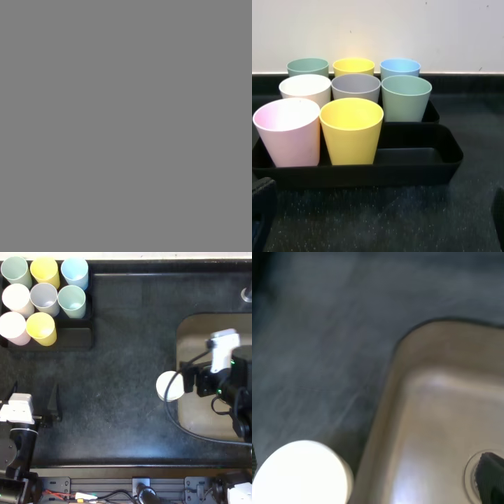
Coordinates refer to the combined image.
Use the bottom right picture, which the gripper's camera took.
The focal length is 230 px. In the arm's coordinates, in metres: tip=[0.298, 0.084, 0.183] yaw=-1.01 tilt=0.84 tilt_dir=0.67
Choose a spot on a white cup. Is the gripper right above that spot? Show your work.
White cup: pixel (300, 473)
Spot straight below the gripper: (385, 461)
Offset right in the image: about -0.066 m
Offset up in the image: about -0.011 m
Image right, in the arm's axes = (cos(yaw), sin(yaw)) = (cos(-1.01), sin(-1.01)) = (0.532, -0.847)
Image up, in the arm's axes = (-sin(yaw), cos(yaw)) = (0.847, 0.532)
Move = offset right * image right + offset up * image up = -0.066 * (0.532, -0.847) + (-0.011) * (0.847, 0.532) = (-0.044, 0.050) m
Goal = tip + move = (0.298, 0.084) + (-0.044, 0.050) = (0.254, 0.134) m
Distance to move = sqrt((-0.044)^2 + 0.050^2) = 0.067 m
Lined up (within 0.02 m)? 0.067 >= 0.02, so no
